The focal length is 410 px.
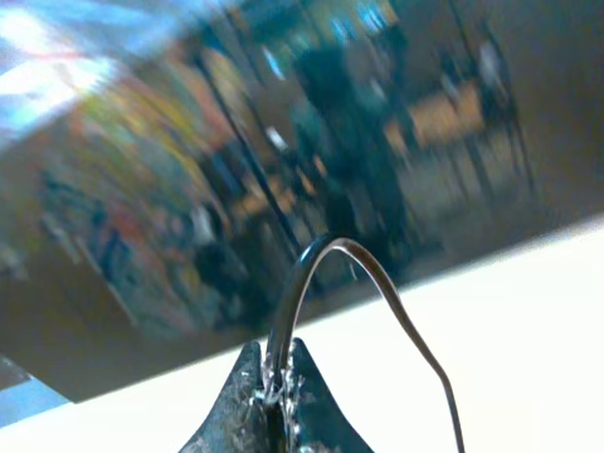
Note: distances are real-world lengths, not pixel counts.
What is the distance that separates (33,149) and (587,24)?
69.4 cm

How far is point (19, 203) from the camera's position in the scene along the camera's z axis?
0.592 metres

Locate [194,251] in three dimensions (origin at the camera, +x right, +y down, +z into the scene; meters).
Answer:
(-0.155, 0.035, 0.577)

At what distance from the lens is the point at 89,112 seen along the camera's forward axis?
1.744 feet

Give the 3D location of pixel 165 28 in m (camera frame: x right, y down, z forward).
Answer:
(-0.166, -0.242, 0.481)

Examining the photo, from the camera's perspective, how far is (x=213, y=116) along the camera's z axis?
512mm

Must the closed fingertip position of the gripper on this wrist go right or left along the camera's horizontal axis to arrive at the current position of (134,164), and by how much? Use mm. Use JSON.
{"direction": "left", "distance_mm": 225}

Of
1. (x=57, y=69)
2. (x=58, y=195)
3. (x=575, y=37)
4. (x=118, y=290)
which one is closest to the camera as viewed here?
(x=575, y=37)

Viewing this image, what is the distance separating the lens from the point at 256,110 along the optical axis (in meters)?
0.502

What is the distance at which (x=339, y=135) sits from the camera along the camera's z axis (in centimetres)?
49.9

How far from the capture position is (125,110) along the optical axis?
1.720 ft

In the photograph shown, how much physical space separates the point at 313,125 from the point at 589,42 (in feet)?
0.953

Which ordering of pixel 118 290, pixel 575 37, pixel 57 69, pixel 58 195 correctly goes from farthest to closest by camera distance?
pixel 118 290 > pixel 58 195 > pixel 57 69 > pixel 575 37

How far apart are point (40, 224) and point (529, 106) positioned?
0.677 m

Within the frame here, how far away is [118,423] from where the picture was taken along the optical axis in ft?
1.950

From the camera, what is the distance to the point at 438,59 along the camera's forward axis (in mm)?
459

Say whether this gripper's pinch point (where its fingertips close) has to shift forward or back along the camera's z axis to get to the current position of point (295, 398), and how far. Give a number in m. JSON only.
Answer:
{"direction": "back", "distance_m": 0.025}

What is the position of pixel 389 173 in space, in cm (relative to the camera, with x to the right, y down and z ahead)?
(10.5, -6.5, 50.7)

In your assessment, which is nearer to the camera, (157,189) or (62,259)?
(157,189)

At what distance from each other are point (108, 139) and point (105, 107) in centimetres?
4.2

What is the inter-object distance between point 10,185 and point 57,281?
165mm

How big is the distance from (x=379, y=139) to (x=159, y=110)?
283 millimetres

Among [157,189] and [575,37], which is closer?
[575,37]

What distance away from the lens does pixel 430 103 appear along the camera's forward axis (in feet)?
1.557

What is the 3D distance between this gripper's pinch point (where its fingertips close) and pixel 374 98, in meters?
0.436

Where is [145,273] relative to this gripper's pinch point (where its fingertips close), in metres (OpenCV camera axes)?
(-0.229, 0.037, 0.506)
